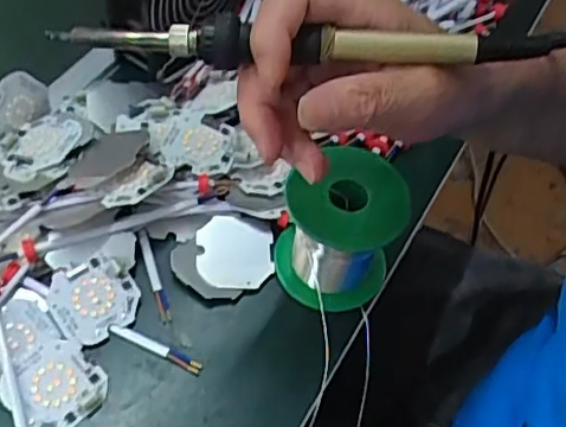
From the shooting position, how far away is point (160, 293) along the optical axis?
15.55 inches

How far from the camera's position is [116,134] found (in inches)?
16.99

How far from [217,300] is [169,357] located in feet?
0.143

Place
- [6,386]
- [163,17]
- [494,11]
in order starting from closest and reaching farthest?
1. [6,386]
2. [163,17]
3. [494,11]

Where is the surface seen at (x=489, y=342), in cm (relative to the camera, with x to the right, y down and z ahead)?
(16.0, 10.0, 52.7)

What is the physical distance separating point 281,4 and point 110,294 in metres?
0.198

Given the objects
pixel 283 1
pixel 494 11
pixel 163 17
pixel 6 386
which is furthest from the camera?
pixel 494 11

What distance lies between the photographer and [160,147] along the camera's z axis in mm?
419

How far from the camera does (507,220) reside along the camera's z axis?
1.310m

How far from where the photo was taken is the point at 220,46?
0.275 meters

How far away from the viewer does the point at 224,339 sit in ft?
1.266

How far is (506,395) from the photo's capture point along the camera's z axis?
0.432 meters

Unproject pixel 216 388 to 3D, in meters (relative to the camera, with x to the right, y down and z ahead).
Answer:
(-0.037, 0.096, 0.369)

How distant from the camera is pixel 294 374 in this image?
1.236 ft

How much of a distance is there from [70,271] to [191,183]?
0.290 ft

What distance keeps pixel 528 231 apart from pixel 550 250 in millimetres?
76

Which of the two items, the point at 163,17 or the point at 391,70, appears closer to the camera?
the point at 391,70

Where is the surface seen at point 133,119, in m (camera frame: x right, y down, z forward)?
(-0.097, -0.061, 0.435)

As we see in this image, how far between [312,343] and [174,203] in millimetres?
119

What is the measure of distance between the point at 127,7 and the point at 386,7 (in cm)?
26.1

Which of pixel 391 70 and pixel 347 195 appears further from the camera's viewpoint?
pixel 347 195

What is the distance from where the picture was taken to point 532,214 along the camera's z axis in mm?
1330

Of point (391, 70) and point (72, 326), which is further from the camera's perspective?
point (72, 326)
